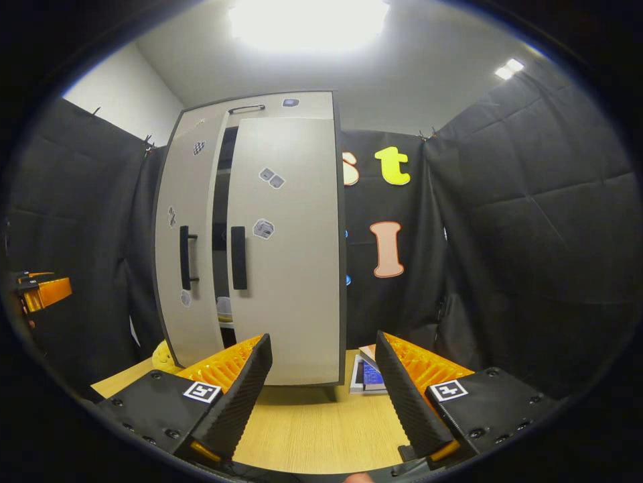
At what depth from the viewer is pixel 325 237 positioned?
1.574 ft

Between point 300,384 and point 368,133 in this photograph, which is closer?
point 300,384

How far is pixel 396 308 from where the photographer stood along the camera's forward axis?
1.06 metres

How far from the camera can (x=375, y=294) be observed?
41.74 inches

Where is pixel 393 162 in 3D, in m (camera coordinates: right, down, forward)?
(0.433, -0.542, 1.164)

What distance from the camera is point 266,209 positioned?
0.45 meters

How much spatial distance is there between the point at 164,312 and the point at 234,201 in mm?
407

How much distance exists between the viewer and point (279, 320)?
1.463 ft

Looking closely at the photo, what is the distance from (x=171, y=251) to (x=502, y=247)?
1085mm

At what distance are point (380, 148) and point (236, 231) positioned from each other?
112.2 centimetres

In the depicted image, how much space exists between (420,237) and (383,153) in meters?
0.61

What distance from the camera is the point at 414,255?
109.5 cm

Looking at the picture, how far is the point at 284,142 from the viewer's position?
46.5cm

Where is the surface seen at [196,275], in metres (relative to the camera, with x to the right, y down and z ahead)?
(-0.290, 0.087, 0.431)

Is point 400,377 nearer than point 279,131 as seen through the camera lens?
Yes

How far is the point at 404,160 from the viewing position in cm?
117.0

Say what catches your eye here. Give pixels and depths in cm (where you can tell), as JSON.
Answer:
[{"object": "cabinet", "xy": [289, 255], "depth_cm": 45.7}, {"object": "narrow dark slit", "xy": [222, 221]}, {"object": "wooden table", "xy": [309, 429]}]

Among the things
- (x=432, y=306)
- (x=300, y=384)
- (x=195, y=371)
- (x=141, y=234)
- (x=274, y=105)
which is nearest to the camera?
(x=195, y=371)
